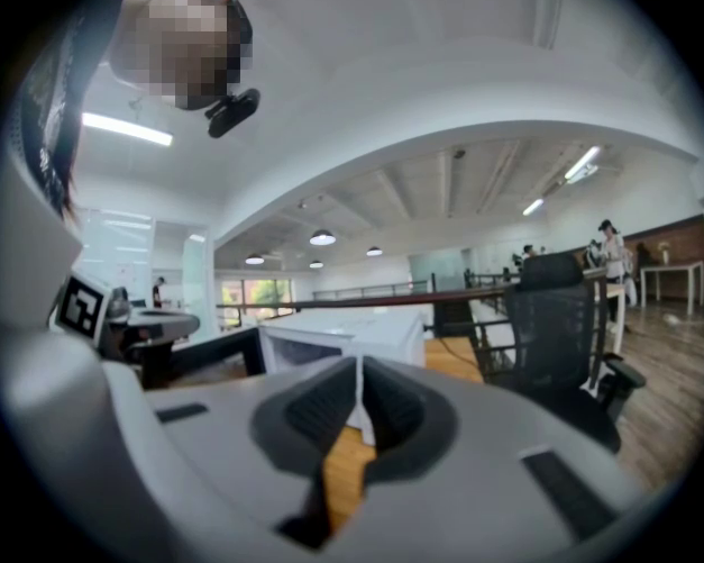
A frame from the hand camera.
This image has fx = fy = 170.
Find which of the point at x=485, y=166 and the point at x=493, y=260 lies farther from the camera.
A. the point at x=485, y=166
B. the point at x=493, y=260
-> B
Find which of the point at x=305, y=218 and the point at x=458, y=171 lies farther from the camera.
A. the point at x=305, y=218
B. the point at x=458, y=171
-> A
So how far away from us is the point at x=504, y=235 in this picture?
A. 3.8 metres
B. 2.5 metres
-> A
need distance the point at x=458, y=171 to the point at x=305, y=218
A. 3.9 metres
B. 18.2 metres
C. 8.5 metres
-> A
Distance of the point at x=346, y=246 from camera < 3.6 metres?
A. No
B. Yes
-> A
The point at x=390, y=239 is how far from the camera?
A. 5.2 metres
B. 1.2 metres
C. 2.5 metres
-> A
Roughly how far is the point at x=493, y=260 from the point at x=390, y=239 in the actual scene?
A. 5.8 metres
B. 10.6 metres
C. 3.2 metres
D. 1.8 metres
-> C
